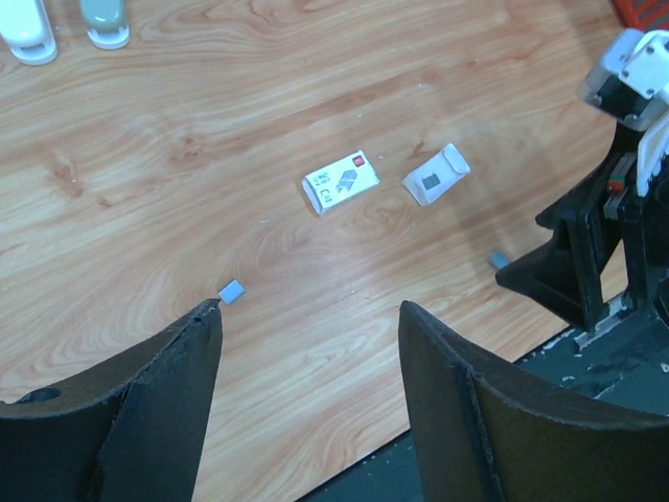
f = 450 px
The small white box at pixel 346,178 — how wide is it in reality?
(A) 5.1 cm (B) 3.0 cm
(B) 3.0 cm
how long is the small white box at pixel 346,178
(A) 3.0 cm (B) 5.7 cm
(B) 5.7 cm
